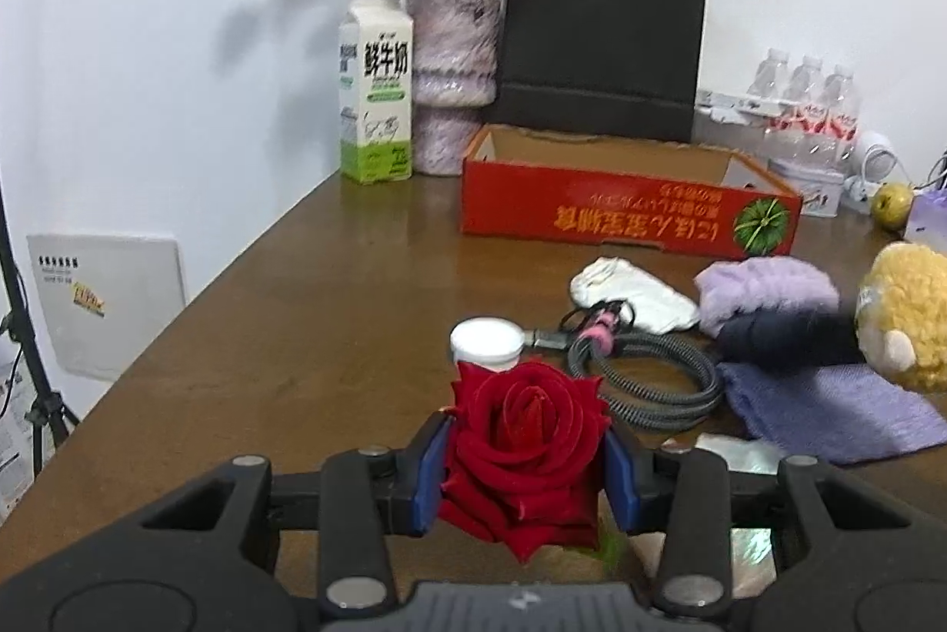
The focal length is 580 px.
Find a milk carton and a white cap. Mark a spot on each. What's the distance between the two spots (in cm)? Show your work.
Milk carton: pixel (375, 109), depth ≈ 65.0 cm
White cap: pixel (487, 342), depth ≈ 31.7 cm
Gap in the image plane ≈ 28.9 cm
Depth gap = 65.0 − 31.7 = 33.3 cm
Total distance = √(gap in the image plane² + depth gap²) = √(28.9² + 33.3²) = 44.1 cm
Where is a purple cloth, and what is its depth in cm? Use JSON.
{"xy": [837, 401], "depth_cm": 29.7}
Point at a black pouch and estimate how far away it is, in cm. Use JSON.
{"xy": [783, 336], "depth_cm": 26.2}
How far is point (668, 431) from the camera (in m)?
0.274
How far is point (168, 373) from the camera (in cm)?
28.3
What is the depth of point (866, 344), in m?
0.178
